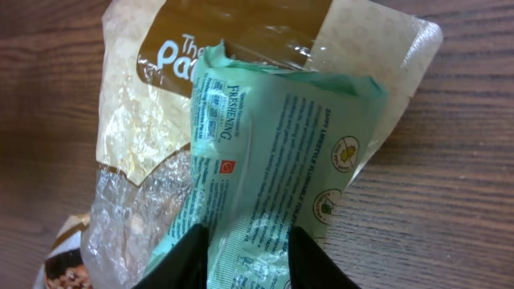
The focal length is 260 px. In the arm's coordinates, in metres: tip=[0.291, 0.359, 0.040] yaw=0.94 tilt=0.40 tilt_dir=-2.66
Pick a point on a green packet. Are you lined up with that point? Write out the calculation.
Green packet: pixel (284, 121)
Where the gripper would land: (254, 238)
Gap right in the image: about 0.008 m
Gap up in the image: about 0.043 m
Image right, in the arm's axes = (cos(yaw), sin(yaw)) = (cos(0.94), sin(0.94)) = (0.590, 0.808)
Image up, in the arm's axes = (-sin(yaw), cos(yaw)) = (-0.808, 0.590)
Move = gap right * image right + gap up * image up = 0.008 * (0.590, 0.808) + 0.043 * (-0.808, 0.590) = (-0.030, 0.032) m
Goal = tip + move = (0.291, 0.359) + (-0.030, 0.032) = (0.261, 0.391) m
Distance to move = sqrt((-0.030)^2 + 0.032^2) = 0.044 m
Lined up (within 0.02 m)? 0.044 >= 0.02, so no
